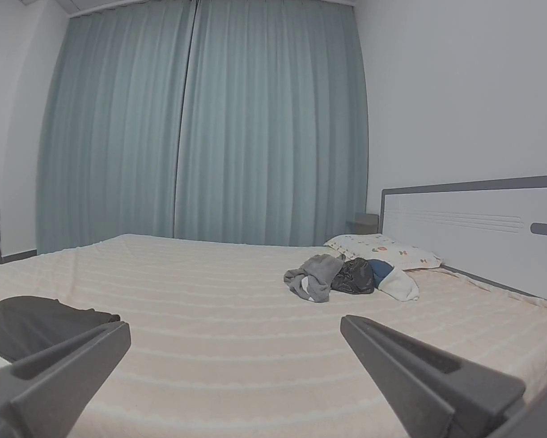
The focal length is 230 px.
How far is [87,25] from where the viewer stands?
1549 mm

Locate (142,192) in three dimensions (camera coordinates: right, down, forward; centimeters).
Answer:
(-110.9, -22.5, 177.3)

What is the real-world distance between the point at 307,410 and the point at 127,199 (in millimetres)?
2023

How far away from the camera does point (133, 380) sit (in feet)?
0.93

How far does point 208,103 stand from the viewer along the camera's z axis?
5.890ft

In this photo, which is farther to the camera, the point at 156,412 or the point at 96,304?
the point at 96,304

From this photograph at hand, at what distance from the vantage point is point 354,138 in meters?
2.00

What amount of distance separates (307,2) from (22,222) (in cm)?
370.9

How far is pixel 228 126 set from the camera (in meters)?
1.83

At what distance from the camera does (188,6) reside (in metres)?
1.71

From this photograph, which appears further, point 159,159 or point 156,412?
point 159,159

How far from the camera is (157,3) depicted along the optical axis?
1.66m

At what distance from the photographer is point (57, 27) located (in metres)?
1.35

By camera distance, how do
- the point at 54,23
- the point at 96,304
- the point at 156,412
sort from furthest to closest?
the point at 54,23, the point at 96,304, the point at 156,412

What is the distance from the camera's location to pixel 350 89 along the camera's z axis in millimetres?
1969

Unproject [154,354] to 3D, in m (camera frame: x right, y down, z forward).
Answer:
(-0.212, 0.260, 0.365)

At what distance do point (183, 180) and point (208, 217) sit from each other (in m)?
0.37

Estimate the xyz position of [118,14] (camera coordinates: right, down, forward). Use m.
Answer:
(-1.579, -2.248, 1.601)

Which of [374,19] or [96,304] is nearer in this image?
[96,304]

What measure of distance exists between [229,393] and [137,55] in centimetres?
260.0

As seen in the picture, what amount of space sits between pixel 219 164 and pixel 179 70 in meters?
0.98

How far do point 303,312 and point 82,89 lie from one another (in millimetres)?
2698

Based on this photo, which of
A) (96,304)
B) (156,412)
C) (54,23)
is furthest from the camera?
(54,23)
